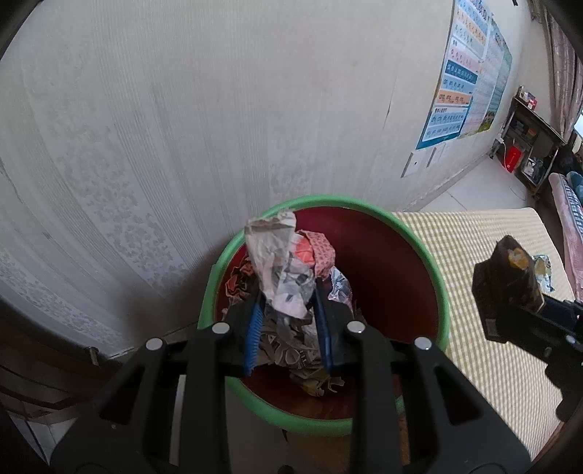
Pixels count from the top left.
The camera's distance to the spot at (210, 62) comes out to 167 mm.
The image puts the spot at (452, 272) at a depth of 231 mm.
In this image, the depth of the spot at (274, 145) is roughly 293 mm.
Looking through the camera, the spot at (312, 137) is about 317 mm away.
